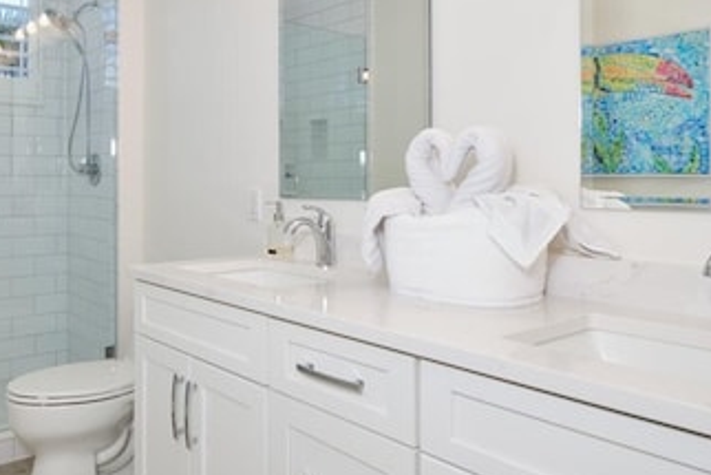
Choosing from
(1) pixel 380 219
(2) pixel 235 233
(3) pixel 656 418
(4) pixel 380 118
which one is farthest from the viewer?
(2) pixel 235 233

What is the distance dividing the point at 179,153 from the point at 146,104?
14.6 inches

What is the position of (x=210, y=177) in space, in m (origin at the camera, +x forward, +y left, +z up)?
(2.37, 0.55, 0.23)

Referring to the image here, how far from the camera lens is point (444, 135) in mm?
1503

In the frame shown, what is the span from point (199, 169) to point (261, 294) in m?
1.16

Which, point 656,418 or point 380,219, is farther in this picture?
point 380,219

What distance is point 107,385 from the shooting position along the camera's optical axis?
209 centimetres

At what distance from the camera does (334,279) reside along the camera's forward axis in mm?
1749

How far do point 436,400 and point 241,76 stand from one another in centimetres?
152

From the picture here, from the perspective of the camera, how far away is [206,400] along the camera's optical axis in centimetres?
153

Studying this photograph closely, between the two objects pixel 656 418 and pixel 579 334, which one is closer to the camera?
pixel 656 418

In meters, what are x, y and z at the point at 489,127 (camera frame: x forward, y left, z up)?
(1.53, -0.30, 0.26)

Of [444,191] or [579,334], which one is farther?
[444,191]

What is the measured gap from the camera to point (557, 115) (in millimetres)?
1426

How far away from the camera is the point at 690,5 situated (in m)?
1.30

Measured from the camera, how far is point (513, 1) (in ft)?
4.84

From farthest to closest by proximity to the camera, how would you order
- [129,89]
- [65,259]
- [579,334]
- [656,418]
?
[65,259] → [129,89] → [579,334] → [656,418]

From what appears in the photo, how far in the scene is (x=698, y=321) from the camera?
1244mm

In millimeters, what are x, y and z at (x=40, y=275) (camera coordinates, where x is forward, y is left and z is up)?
(3188, 1656, -198)

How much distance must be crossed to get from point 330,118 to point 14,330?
217 centimetres

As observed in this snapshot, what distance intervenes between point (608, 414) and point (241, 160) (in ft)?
5.31

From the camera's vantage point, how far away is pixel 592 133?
54.8 inches

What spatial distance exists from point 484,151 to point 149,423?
1139 millimetres
